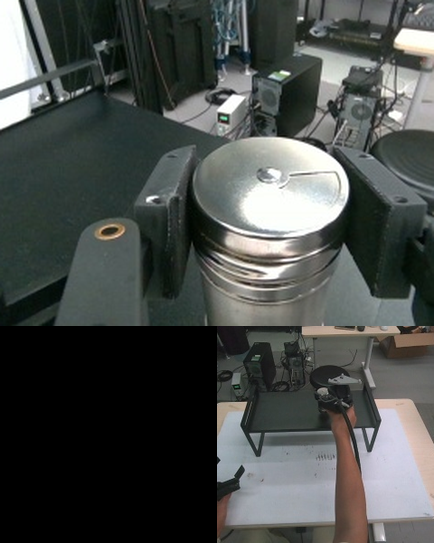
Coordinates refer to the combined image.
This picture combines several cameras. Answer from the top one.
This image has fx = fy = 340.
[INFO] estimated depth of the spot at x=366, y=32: 253.6 cm.
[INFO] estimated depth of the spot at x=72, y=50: 179.0 cm.
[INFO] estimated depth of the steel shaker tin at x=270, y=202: 7.4 cm.
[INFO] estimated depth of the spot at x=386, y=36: 234.6 cm.
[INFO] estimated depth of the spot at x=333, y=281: 16.9 cm.
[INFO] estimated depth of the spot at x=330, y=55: 263.3 cm.
